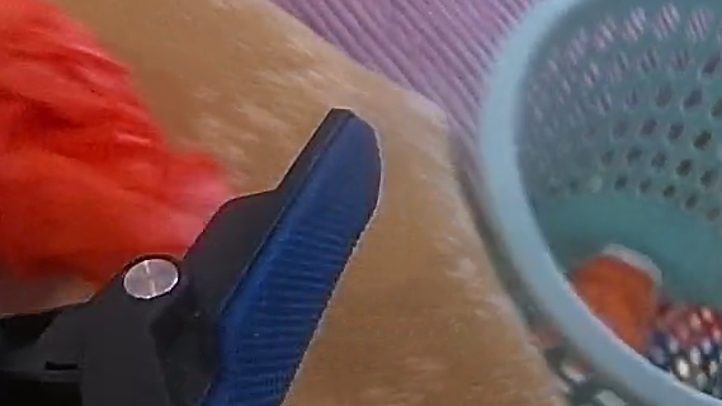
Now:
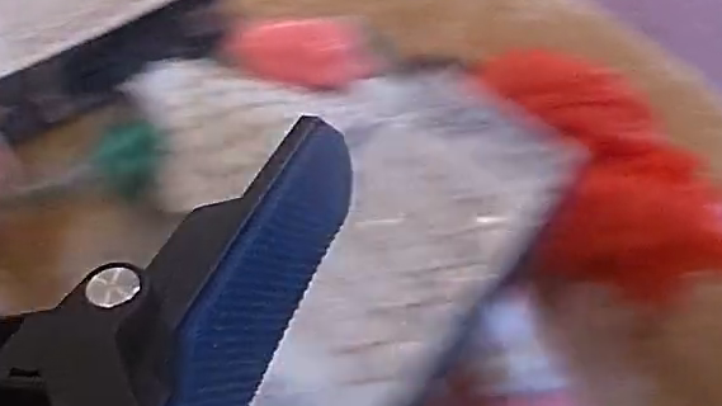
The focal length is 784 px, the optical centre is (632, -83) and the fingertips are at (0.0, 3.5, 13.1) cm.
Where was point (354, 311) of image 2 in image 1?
out of view
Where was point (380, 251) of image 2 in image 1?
out of view
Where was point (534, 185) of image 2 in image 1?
out of view
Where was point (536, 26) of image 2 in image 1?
out of view
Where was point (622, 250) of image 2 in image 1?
[67, 249]
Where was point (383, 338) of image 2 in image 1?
out of view
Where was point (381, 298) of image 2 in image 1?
out of view
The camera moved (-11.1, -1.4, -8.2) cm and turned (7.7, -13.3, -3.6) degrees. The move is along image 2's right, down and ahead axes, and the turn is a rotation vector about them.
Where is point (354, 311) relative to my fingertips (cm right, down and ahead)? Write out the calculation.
Same point in image 1: out of view, so can't triangulate
Estimated depth ≈ 15.7 cm
Right of the camera ≈ -6.4 cm
Down from the camera ≈ 9.2 cm
From the fingertips = (right, down, depth) - fingertips = (-6.4, 9.2, 15.7) - (0.0, 3.5, 13.1) = (-6.4, 5.7, 2.6) cm
Between the fingers? no
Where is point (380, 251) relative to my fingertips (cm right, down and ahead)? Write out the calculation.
Same point in image 1: out of view, so can't triangulate
Estimated depth ≈ 17.2 cm
Right of the camera ≈ -6.2 cm
Down from the camera ≈ 8.2 cm
From the fingertips = (right, down, depth) - fingertips = (-6.2, 8.2, 17.2) - (0.0, 3.5, 13.1) = (-6.2, 4.7, 4.1) cm
Between the fingers? no
